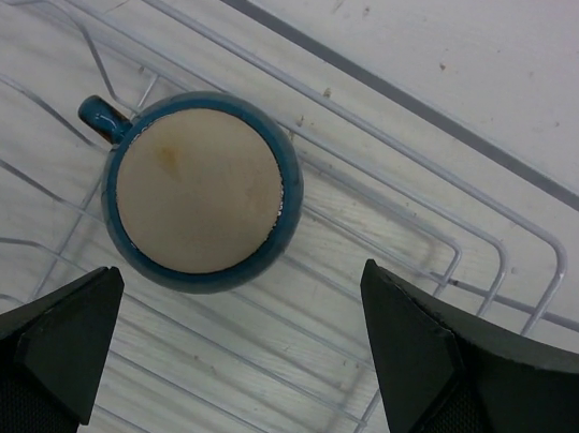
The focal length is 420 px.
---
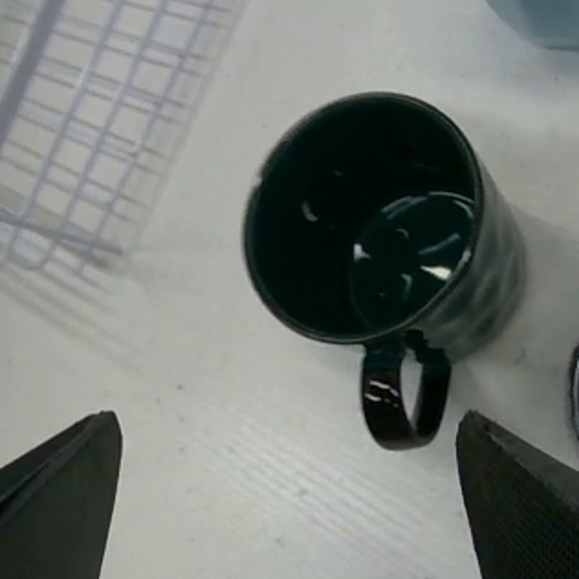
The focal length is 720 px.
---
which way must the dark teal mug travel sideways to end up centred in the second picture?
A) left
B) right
A)
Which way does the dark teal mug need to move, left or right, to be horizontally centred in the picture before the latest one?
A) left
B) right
B)
